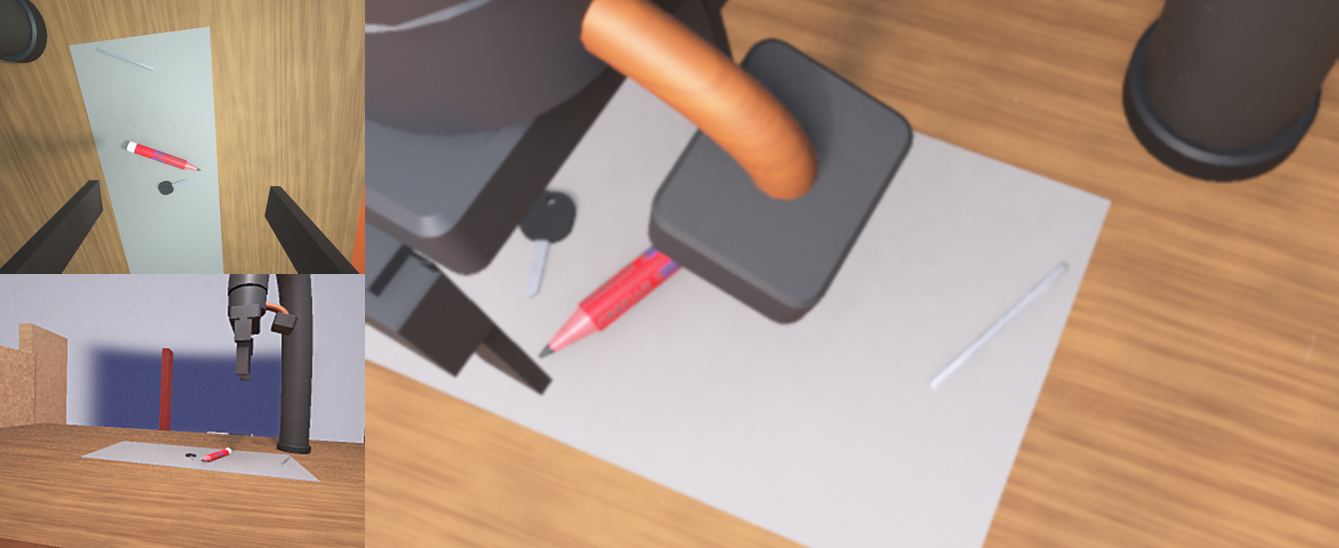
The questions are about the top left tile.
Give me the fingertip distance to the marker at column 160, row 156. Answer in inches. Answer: The marker at column 160, row 156 is 7.0 inches away.
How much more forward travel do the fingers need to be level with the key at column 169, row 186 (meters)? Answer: Around 0.179 meters to go.
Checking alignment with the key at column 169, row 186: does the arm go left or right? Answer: Left, judging by the image.
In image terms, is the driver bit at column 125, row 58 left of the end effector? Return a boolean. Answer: True
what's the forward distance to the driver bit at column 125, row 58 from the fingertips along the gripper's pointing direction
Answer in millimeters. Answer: Looks like 180 millimeters.
